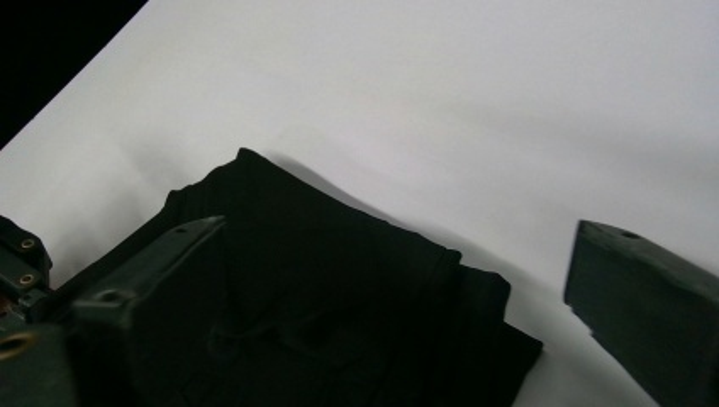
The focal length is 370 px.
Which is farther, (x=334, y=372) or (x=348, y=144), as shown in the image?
(x=348, y=144)

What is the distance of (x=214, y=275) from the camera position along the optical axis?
82 millimetres

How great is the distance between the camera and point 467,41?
7.47 inches

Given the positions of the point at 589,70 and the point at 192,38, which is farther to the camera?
the point at 192,38

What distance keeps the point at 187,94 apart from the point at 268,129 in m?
0.123

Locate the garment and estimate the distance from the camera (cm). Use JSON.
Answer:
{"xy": [339, 297], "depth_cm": 14.8}

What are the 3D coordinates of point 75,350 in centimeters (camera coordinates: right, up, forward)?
(-4.2, -2.1, 5.4)

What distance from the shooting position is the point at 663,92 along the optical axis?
0.134 meters

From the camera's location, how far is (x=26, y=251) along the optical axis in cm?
18.1

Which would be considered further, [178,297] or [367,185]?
[367,185]

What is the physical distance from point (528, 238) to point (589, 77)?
2.97 inches

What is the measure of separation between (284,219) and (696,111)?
0.166 m

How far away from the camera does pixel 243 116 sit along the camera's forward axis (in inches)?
9.81

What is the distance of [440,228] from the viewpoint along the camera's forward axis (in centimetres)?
14.8

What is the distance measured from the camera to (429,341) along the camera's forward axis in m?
0.127

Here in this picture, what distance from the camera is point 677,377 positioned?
6.4 centimetres

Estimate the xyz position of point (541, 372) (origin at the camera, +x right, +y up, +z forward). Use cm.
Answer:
(5.6, -5.1, 11.1)

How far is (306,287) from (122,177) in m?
0.212
